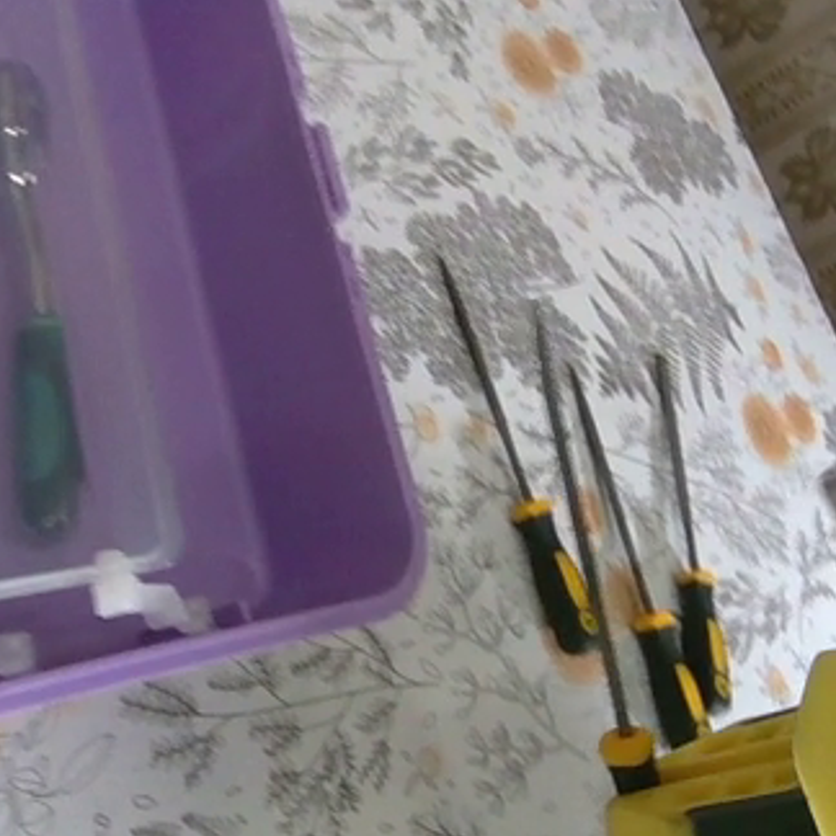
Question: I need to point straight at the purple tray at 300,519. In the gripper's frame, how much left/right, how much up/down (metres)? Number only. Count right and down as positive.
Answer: [0.005, 0.115]

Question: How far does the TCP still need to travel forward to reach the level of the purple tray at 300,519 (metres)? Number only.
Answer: 0.189

